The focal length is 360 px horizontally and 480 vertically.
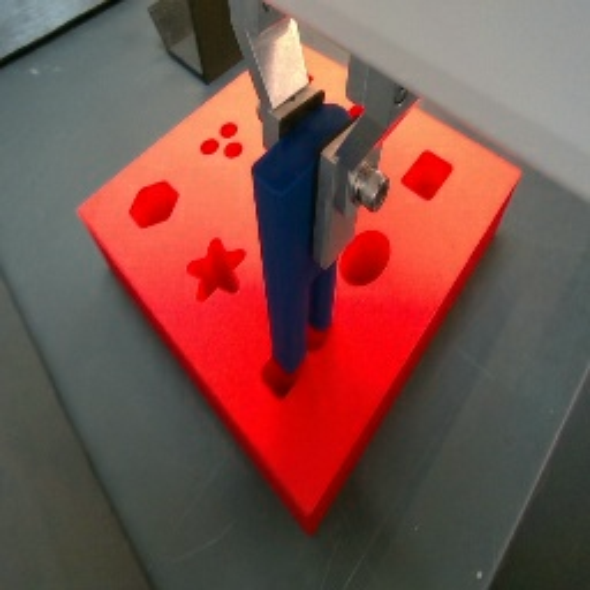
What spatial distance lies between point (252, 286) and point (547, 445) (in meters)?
0.19

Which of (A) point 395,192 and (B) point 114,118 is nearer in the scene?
(A) point 395,192

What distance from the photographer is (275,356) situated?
0.625 feet

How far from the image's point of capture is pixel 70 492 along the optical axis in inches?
8.02

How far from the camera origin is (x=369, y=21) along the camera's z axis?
0.07m

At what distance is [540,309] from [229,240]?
225 millimetres

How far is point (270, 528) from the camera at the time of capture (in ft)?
0.68

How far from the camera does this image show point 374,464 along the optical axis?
22.0 cm

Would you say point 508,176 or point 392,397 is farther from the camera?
point 508,176

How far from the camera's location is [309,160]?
0.12 metres

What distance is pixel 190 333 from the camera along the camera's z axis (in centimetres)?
21.1

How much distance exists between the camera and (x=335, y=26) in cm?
7.9

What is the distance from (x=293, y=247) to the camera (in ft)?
0.45

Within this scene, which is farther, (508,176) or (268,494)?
(508,176)

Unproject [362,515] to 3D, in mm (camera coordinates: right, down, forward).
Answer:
(43, 95, 208)

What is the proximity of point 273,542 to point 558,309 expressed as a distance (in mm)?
232

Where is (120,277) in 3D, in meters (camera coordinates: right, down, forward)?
(-0.125, -0.011, 0.268)

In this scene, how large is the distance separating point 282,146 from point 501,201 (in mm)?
185

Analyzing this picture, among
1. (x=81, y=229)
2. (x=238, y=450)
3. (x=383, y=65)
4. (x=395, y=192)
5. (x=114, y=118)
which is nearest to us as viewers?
(x=383, y=65)

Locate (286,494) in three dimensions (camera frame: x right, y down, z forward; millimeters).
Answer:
(-1, 74, 180)

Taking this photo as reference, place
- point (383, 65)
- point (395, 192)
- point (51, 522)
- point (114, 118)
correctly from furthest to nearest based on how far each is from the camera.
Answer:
point (114, 118), point (395, 192), point (51, 522), point (383, 65)

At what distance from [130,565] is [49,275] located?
0.658 feet

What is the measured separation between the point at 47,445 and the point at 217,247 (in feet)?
0.45
